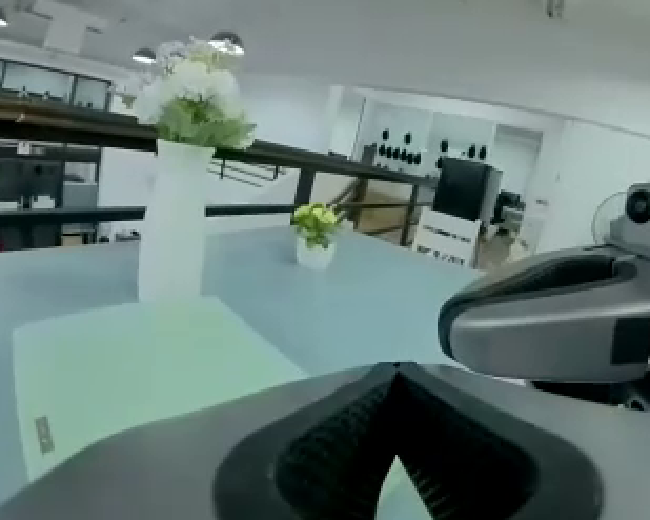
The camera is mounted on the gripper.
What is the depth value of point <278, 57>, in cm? From the viewpoint of this photo, point <278, 57> is 433.1 centimetres away.
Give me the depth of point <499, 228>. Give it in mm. Seen from the camera, point <499, 228> lies at a depth of 4960 millimetres.
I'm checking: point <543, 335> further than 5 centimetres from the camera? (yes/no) Yes
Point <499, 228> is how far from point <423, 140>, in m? The vector from point <423, 140> to point <499, 228> has a length of 2.198 metres.
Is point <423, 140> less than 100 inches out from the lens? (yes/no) No
